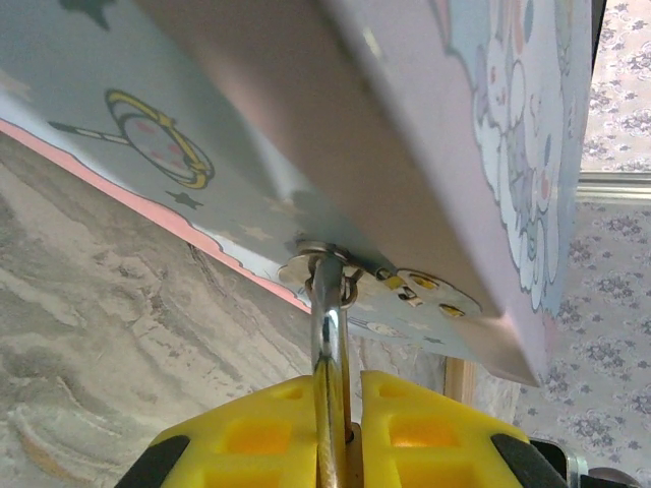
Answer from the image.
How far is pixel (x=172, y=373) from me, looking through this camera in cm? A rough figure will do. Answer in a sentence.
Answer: It's about 11 centimetres away.
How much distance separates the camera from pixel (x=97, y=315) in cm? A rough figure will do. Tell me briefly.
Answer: Somewhere near 9 centimetres.
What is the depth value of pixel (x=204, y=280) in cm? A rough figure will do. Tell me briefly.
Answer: Maybe 11 centimetres.
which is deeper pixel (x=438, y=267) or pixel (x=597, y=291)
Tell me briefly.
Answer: pixel (x=597, y=291)
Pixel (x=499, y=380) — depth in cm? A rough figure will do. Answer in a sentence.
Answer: That's 46 centimetres.
